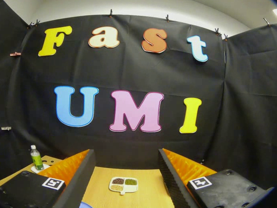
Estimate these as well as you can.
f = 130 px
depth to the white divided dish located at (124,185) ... 601 mm
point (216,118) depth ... 906 mm
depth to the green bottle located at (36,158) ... 552 mm
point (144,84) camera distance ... 839 mm
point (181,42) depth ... 851 mm
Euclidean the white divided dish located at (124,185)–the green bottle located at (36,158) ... 563 mm
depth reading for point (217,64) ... 889 mm
